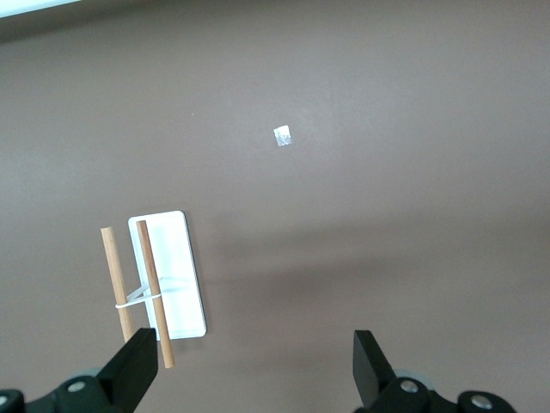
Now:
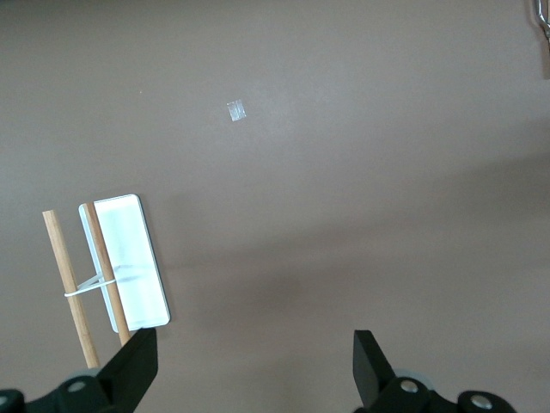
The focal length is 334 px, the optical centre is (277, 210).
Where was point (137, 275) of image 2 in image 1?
[177, 287]
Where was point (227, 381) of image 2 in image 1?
[257, 395]
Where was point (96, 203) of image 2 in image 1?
[147, 219]
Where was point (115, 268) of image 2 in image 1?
[160, 280]
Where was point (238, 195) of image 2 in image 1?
[279, 218]
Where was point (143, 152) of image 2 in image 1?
[191, 172]
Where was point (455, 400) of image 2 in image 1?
on the gripper
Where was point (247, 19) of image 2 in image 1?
[299, 48]
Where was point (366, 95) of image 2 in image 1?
[413, 126]
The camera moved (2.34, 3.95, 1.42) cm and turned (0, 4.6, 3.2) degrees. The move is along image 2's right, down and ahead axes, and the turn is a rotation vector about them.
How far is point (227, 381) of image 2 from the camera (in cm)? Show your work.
Match in image 1: (257, 395)
Lens distortion: small
With the camera's turn undone = (257, 395) rotated by (0, -4.6, -3.2) degrees = (240, 398)
Disparity in y = 398 − 381 = 17 px
Pixels from centre = 398 − 210 = 188 px
Depth = (focal length × move down − pixels from centre × move ahead) ÷ disparity = (334 × 3.95 − 188 × 1.42) ÷ 17 = (1319.3 − 266.96) ÷ 17 = 1052.34 ÷ 17 = 61.9 cm
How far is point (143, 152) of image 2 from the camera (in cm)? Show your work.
Match in image 1: (191, 172)
Lens distortion: small
With the camera's turn undone = (191, 172) rotated by (0, -4.6, -3.2) degrees = (160, 177)
Disparity in y = 177 − 152 = 25 px
Pixels from centre = 177 − 210 = -33 px
Depth = (focal length × move down − pixels from centre × move ahead) ÷ disparity = (334 × 3.95 − (-33) × 1.42) ÷ 25 = (1319.3 − (-46.86)) ÷ 25 = 1366.16 ÷ 25 = 54.6 cm
